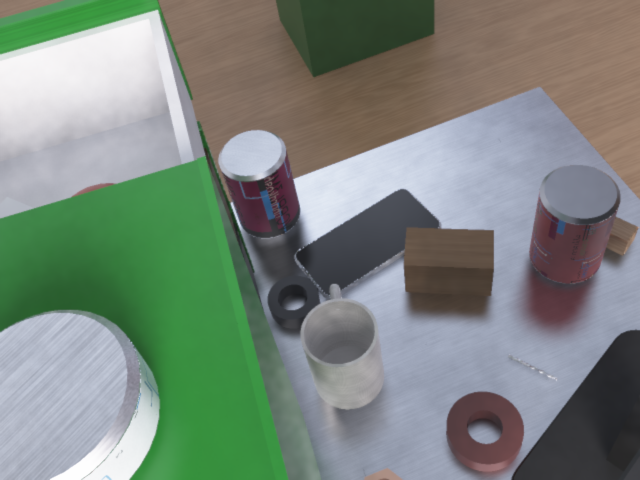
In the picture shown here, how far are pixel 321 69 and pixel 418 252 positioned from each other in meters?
1.34

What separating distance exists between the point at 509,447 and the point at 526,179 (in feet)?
1.09

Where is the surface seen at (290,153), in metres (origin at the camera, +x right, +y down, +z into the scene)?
(-0.075, -0.219, 1.853)

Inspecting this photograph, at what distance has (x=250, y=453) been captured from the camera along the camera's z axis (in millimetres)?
309

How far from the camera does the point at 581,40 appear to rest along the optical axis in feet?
6.42

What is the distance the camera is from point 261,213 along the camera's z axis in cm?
80.8

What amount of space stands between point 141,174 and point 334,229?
301mm

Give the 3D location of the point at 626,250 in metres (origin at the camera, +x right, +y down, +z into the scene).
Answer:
(0.325, 0.011, 0.775)

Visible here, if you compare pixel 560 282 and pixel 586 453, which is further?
pixel 560 282

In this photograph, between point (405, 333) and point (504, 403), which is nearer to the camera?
point (504, 403)

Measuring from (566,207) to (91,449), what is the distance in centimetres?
52.8

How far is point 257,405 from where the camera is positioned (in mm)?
321

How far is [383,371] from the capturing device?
719mm

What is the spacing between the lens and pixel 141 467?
31.2 centimetres

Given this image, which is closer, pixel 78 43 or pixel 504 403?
pixel 78 43

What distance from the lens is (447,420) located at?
26.55 inches

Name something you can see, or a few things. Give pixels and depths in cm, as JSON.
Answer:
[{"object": "can", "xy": [260, 183], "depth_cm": 76.9}]

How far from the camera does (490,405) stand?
67.8 cm
